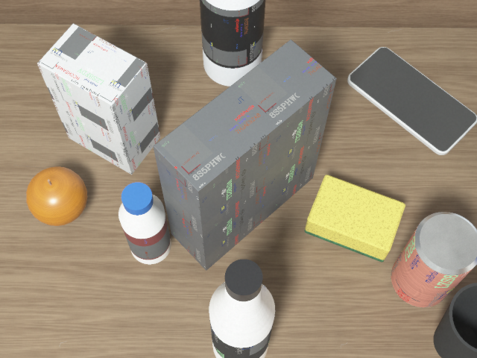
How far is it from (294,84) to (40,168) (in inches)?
14.21

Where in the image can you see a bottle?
(144,224)

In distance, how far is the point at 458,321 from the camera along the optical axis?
77.3 cm

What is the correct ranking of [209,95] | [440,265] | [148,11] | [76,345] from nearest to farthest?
[440,265] < [76,345] < [209,95] < [148,11]

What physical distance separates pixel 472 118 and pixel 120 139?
43.5cm

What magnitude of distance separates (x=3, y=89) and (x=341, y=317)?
20.00 inches

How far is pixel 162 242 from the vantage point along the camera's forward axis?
2.511ft

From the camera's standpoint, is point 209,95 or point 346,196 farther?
point 209,95

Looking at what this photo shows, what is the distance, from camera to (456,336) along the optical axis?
2.205 feet

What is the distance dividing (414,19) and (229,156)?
1458 millimetres

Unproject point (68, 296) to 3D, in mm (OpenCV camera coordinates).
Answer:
(-189, 130, 787)

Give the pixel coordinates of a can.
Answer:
(435, 259)

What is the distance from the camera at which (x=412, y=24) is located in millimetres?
1925

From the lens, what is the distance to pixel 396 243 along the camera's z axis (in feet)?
2.684

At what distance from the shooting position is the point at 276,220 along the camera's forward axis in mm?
829

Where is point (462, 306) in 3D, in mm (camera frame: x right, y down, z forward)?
(233, 132, 737)

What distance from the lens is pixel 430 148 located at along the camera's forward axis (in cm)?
87.0

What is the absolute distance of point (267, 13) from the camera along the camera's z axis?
193.6cm

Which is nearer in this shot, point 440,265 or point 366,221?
point 440,265
